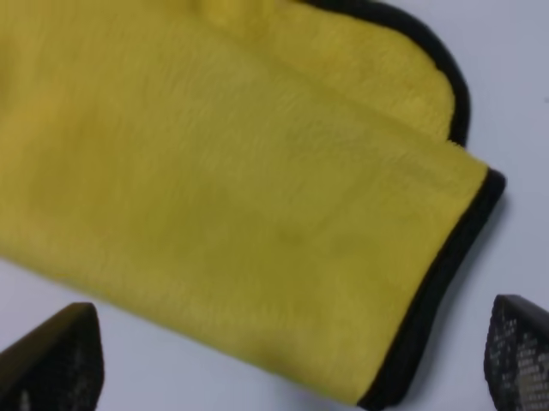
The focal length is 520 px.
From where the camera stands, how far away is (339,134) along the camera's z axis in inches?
8.51

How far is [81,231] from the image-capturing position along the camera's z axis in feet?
0.697

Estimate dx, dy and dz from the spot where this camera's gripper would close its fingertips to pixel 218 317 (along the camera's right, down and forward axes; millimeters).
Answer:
(-27, 13, 90)

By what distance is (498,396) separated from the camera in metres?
0.114

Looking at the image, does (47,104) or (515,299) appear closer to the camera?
(515,299)

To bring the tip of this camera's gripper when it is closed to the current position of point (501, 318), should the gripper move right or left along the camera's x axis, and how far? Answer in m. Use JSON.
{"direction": "right", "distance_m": 0.044}

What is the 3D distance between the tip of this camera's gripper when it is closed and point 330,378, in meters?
0.091

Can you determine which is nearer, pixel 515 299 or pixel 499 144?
pixel 515 299

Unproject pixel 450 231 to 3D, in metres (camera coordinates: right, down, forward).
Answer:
(0.072, 0.009, 0.209)

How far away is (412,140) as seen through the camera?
213mm

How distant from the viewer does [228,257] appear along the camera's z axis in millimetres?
216

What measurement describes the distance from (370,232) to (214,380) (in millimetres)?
93

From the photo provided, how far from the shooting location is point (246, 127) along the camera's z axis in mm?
218

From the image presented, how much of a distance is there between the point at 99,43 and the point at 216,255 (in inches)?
4.02

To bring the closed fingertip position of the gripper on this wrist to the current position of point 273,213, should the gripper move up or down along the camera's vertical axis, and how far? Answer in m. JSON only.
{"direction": "up", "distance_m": 0.029}

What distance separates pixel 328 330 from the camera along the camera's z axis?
8.07 inches

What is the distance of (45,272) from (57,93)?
0.246ft

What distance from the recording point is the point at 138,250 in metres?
0.217

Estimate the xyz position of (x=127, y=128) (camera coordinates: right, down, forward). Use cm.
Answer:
(-6.1, -3.4, 21.9)

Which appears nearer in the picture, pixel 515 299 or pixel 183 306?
pixel 515 299

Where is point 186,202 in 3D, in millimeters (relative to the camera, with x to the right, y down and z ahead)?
(-37, -3, 219)

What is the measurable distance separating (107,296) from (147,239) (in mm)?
28

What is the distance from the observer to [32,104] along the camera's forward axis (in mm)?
220

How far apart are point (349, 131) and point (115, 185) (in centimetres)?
10.0

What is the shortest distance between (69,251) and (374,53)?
5.87 inches
